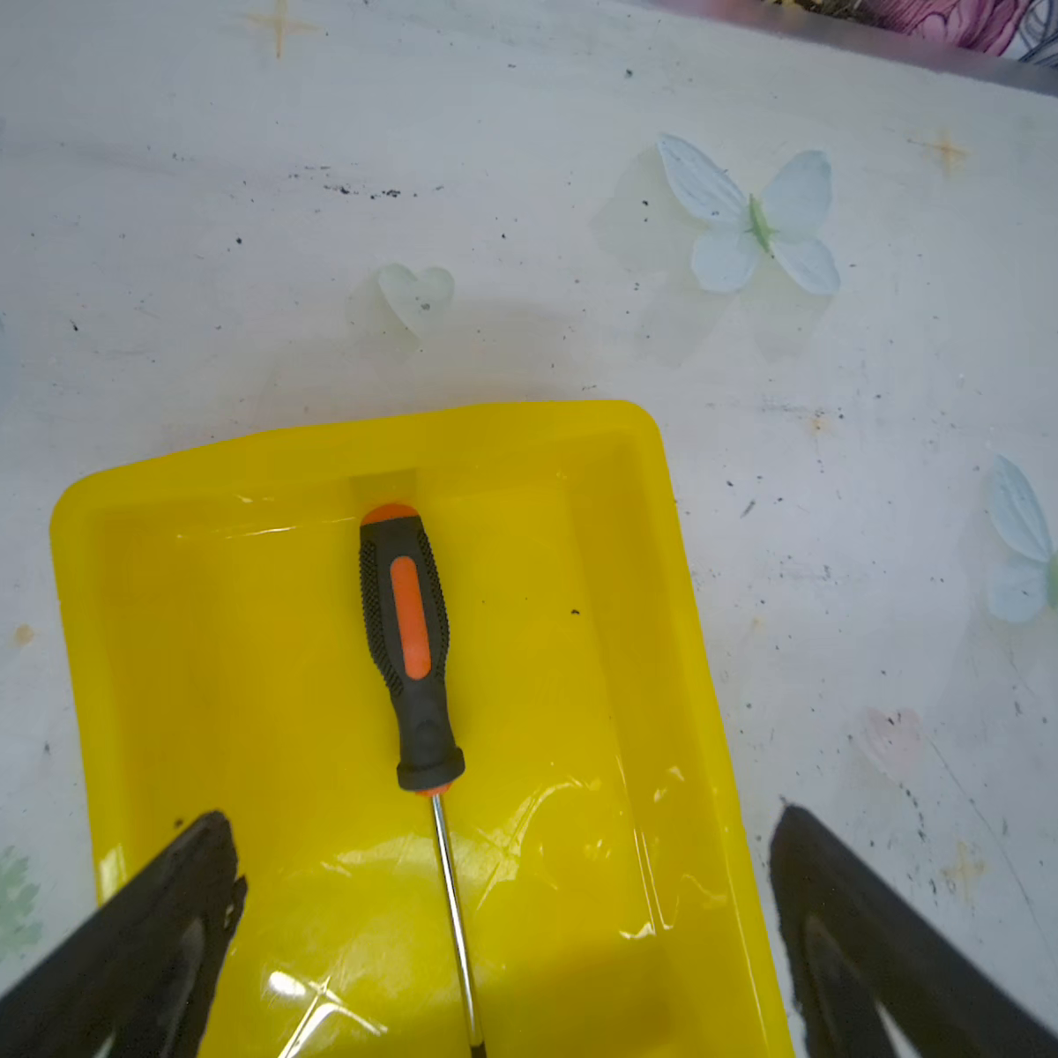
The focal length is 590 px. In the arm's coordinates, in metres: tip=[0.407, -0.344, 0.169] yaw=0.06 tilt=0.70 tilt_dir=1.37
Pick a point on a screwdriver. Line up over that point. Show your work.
Screwdriver: at (407, 626)
Spot straight below the gripper: (428, 739)
Gap right in the image ≈ -0.010 m
Gap up in the image ≈ 0.038 m
Image right, in the arm's axes = (cos(yaw), sin(yaw)) = (cos(0.06), sin(0.06)) = (0.998, 0.060)
Image up, in the arm's axes = (-sin(yaw), cos(yaw)) = (-0.060, 0.998)
Move = gap right × image right + gap up × image up = -0.010 × (0.998, 0.060) + 0.038 × (-0.060, 0.998) = (-0.012, 0.037) m
Goal = tip + move = (0.407, -0.344) + (-0.012, 0.037) = (0.395, -0.307) m
Length of the move = √((-0.012)² + 0.037²) = 0.039 m
Lined up already (within 0.02 m)? 0.039 ≥ 0.02, so no
